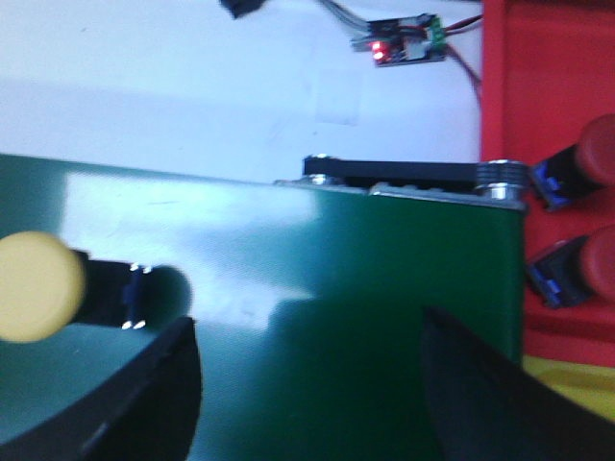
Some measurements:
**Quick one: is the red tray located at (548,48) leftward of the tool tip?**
No

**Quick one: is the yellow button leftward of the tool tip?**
Yes

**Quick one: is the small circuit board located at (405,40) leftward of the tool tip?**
No

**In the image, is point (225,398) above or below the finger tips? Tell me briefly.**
In the image, point (225,398) is below the finger tips.

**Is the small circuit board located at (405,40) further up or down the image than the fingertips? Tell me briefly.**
The small circuit board located at (405,40) is further up in the image.

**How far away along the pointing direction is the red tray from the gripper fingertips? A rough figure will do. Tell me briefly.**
25 cm.

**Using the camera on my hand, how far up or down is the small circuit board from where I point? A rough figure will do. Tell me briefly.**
The small circuit board is 7 cm up.

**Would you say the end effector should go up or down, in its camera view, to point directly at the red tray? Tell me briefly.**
Up, in the camera frame.

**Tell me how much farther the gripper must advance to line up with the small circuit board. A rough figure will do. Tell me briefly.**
Estimated 25 cm.

